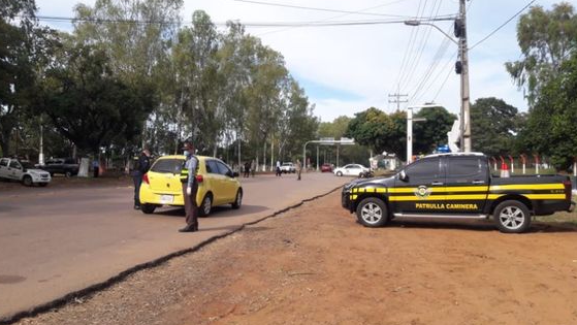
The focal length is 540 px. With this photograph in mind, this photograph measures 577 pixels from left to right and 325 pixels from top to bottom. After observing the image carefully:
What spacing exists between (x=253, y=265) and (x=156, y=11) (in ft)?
130

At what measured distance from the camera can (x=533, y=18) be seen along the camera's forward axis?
3849 cm

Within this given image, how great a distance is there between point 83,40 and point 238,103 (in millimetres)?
20362

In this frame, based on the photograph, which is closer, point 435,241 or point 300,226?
point 435,241

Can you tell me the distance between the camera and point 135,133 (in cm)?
4092

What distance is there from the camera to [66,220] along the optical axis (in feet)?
40.5

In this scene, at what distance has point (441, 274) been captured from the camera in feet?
24.1

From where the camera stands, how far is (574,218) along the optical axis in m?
14.7

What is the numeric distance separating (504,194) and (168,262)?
764cm

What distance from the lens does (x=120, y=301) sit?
5.89 meters

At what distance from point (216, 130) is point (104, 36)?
49.9 ft

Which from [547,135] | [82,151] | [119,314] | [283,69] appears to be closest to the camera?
[119,314]

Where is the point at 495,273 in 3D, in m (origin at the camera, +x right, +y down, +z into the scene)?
(2.85, 1.53, 7.45)

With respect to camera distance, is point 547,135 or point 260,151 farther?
point 260,151

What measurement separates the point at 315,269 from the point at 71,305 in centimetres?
330

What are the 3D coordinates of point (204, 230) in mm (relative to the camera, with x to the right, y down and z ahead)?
(-1776, 1447, 11403)

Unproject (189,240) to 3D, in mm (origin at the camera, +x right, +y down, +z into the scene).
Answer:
(-1829, 1448, 9902)

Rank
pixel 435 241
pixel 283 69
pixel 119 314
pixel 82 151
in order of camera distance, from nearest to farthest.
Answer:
pixel 119 314, pixel 435 241, pixel 82 151, pixel 283 69

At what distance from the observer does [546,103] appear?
30.9m

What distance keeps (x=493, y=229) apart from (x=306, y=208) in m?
6.29

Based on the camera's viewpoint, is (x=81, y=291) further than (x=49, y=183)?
No

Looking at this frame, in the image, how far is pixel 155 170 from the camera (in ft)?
45.4

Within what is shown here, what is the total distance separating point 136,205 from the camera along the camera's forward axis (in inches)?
595
